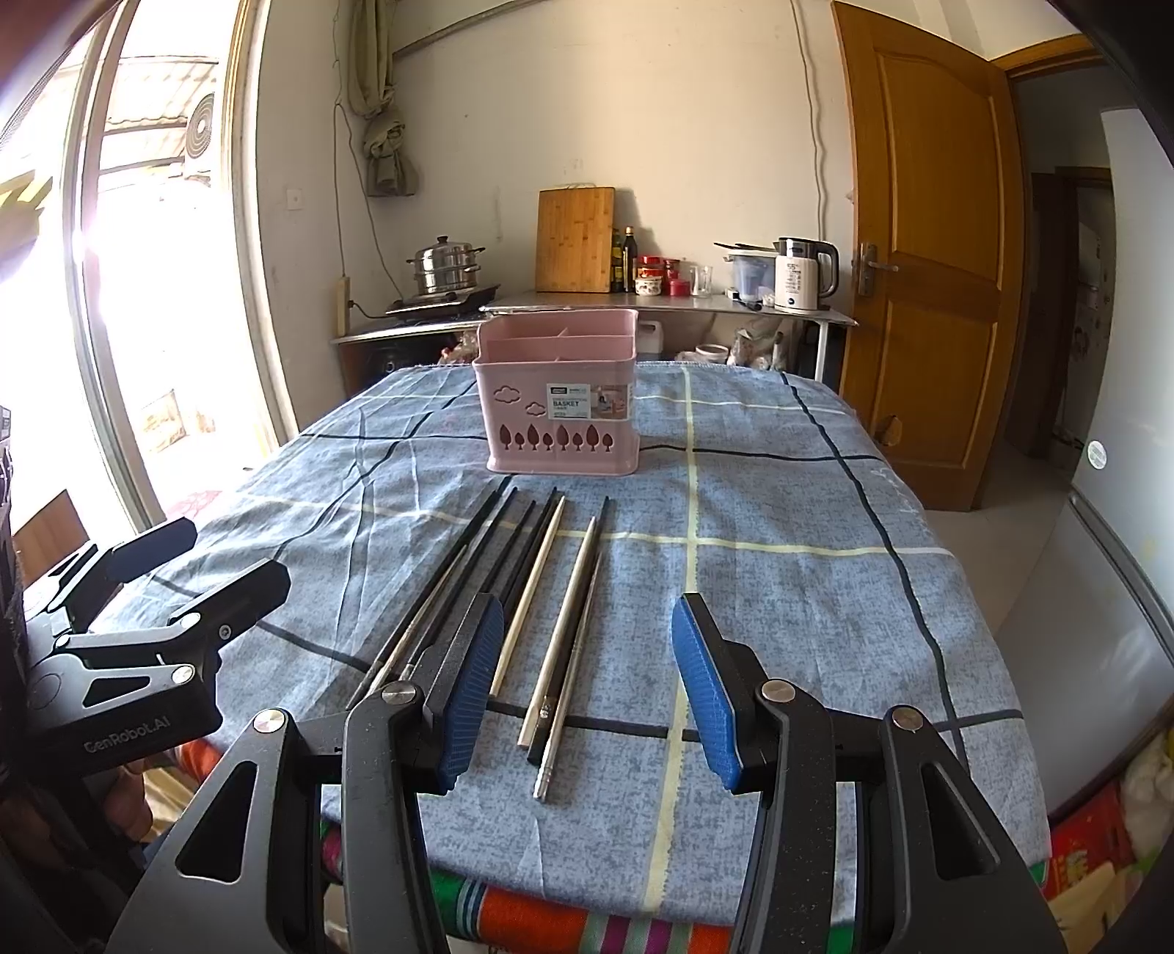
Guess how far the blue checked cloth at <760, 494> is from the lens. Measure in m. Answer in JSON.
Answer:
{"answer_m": 0.363}
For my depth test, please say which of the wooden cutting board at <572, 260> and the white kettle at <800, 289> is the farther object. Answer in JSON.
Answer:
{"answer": "wooden cutting board"}
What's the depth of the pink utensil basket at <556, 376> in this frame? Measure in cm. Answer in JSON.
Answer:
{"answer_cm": 38.3}
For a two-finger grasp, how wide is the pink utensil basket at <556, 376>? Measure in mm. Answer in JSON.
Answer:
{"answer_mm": 140}
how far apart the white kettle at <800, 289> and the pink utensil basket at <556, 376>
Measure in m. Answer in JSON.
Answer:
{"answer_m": 1.131}
